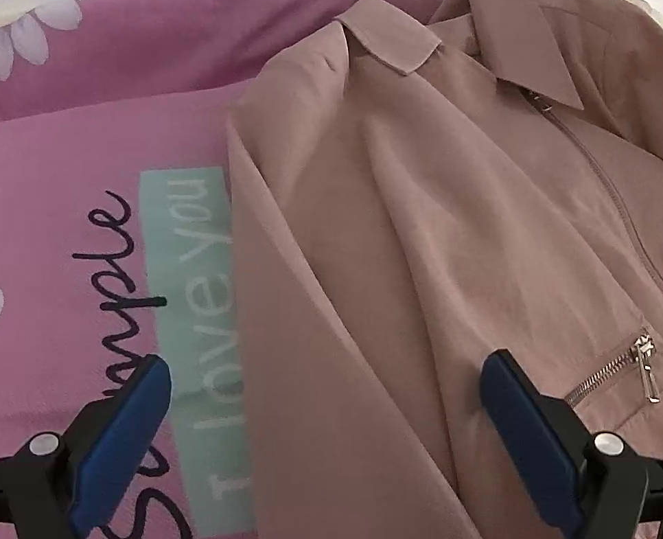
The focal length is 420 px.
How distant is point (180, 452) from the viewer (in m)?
0.158

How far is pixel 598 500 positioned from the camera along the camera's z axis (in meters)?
0.056

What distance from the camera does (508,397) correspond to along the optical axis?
0.098 meters

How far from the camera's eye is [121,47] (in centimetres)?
30.3

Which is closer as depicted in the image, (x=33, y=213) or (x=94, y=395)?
(x=94, y=395)

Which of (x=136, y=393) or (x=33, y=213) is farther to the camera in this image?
(x=33, y=213)

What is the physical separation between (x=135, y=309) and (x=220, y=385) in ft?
0.190

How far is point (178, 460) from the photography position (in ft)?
0.512

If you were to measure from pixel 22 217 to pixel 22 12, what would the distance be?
224 millimetres

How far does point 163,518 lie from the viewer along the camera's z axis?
14.0 cm

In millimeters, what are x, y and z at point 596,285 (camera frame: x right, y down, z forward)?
(123, 9, 170)

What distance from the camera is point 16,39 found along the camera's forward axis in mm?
258

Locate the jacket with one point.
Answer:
[493,237]

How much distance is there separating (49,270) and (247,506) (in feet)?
0.520

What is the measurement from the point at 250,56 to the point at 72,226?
0.749ft

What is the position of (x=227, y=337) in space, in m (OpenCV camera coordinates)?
(-0.048, 0.032, 0.192)

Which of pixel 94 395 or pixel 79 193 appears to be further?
pixel 79 193

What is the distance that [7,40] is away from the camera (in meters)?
0.255

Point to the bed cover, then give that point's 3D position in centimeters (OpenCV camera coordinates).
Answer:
[13, 251], at (-18.4, -0.7, 19.5)
